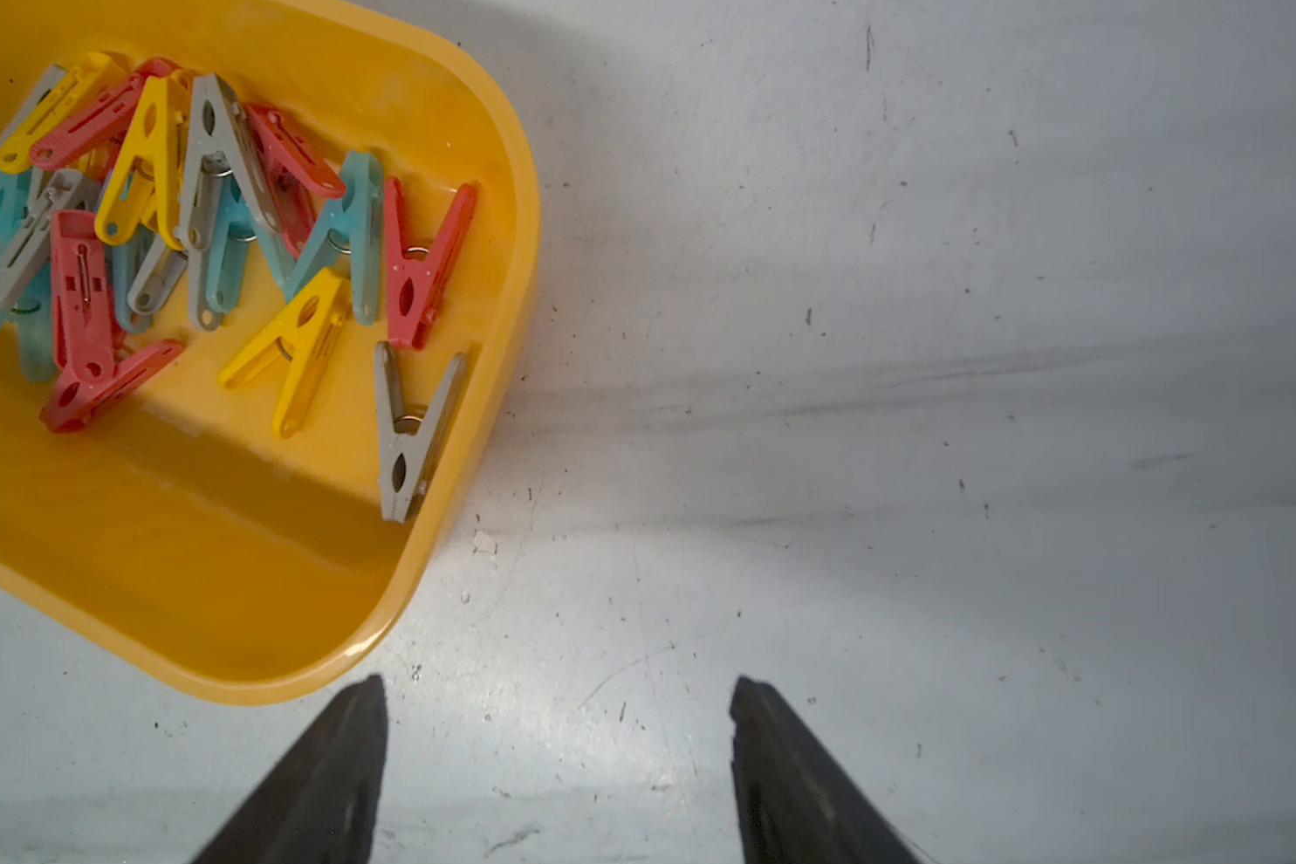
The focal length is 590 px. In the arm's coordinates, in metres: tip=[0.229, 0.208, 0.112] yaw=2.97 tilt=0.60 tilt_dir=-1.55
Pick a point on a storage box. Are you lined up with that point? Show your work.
Storage box: at (195, 584)
Spot straight below the gripper: (605, 585)
Gap right in the picture: about -0.121 m
Gap up in the picture: about 0.002 m
Picture right, in the arm's axes = (cos(yaw), sin(yaw)) = (cos(2.97), sin(2.97)) = (-0.985, 0.171)
Picture up, in the arm's axes = (-sin(yaw), cos(yaw)) = (-0.171, -0.985)
Move = gap right * picture right + gap up * picture up = -0.121 * (-0.985, 0.171) + 0.002 * (-0.171, -0.985) = (0.119, -0.023) m
Goal = tip + move = (0.229, 0.208) + (0.119, -0.023) = (0.348, 0.185) m
Distance to move = sqrt(0.119^2 + (-0.023)^2) = 0.121 m
Lined up (within 0.02 m)? 0.121 >= 0.02, so no
